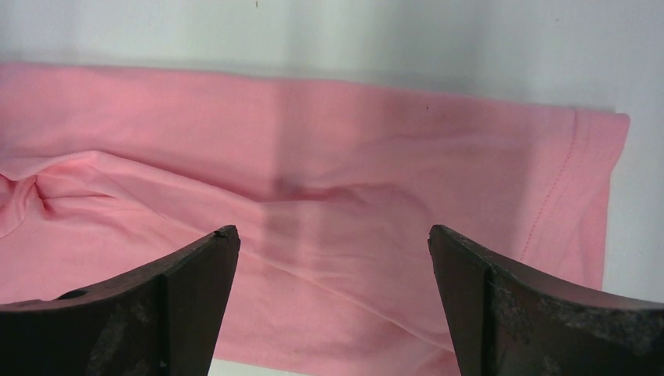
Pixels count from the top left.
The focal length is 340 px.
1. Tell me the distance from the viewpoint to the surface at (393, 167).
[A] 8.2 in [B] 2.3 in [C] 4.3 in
A
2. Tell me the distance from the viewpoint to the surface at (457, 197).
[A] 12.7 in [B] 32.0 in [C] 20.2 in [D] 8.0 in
D
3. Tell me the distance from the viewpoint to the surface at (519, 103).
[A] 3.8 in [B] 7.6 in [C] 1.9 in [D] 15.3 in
B
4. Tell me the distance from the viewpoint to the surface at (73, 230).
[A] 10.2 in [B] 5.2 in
A
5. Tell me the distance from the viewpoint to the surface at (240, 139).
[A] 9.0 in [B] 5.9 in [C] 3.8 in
A
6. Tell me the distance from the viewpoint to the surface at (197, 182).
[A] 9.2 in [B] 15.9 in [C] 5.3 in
A
